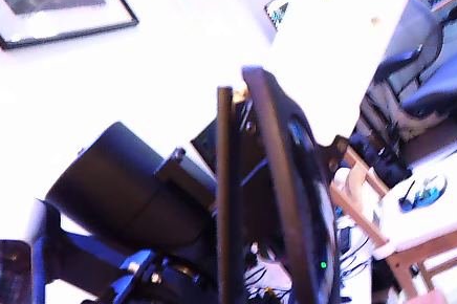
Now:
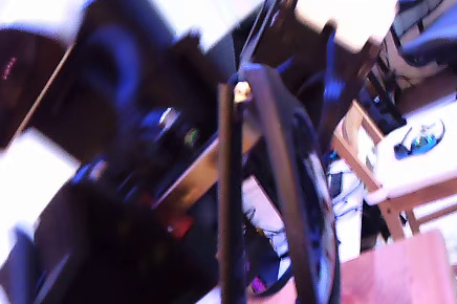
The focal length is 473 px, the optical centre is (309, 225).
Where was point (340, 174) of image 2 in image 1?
[347, 229]
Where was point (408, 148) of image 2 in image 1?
[411, 201]
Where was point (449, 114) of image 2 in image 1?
[449, 167]
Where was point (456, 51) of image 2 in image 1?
[454, 103]
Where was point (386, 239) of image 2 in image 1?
[398, 292]
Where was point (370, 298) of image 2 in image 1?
out of view
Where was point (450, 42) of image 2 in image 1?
[447, 95]
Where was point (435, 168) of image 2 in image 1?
[440, 220]
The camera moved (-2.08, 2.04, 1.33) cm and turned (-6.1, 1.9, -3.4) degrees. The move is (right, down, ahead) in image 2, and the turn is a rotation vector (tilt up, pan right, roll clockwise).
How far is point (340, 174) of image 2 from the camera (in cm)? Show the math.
In image 1: (347, 229)
Lens distortion: small
Without the rotation = (347, 229) rotated by (6.1, -1.9, 3.4) degrees = (333, 180)
Shift in x = 333 - 340 = -7 px, too small to triangulate
Depth ≈ 163.9 cm
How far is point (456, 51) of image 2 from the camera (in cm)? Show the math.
In image 1: (454, 103)
Lens distortion: small
Without the rotation = (454, 103) rotated by (6.1, -1.9, 3.4) degrees = (450, 58)
Shift in y = 58 - 51 = 7 px, too small to triangulate
Depth ≈ 219.2 cm
